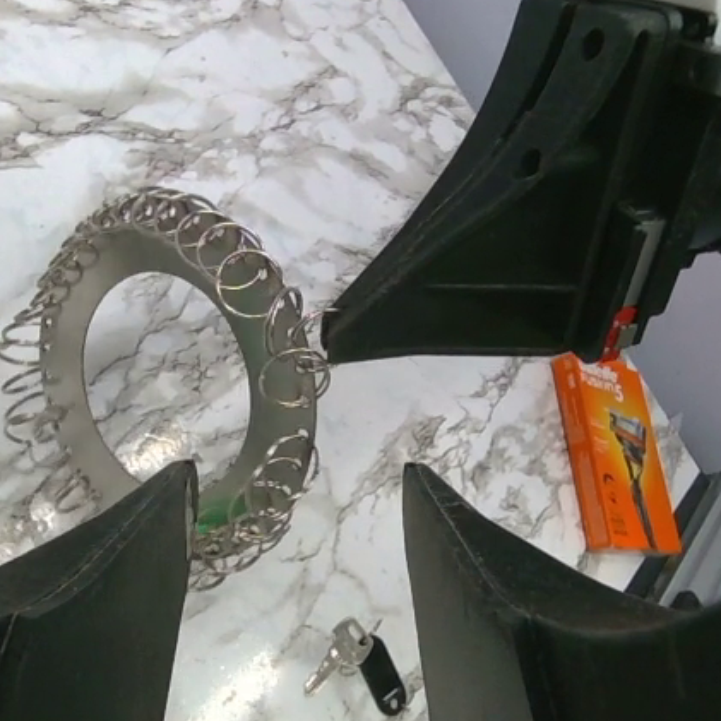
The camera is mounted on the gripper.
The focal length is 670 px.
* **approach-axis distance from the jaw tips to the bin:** bin not found
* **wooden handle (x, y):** no wooden handle visible
* **sideways move to the black key near 357,655:** right by 2.4 centimeters
